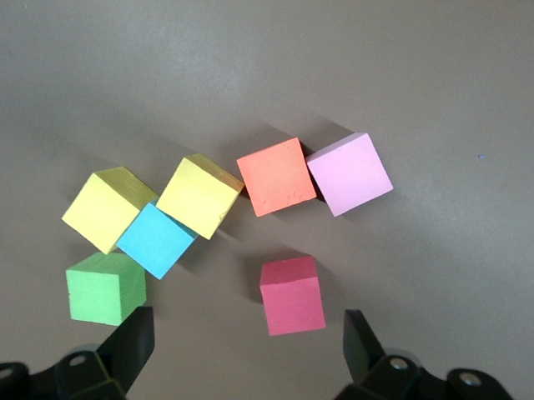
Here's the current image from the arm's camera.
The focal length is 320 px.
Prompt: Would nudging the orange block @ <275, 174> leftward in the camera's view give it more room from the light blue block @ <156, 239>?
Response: No.

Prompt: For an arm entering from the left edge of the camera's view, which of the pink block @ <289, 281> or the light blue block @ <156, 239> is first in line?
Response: The light blue block.

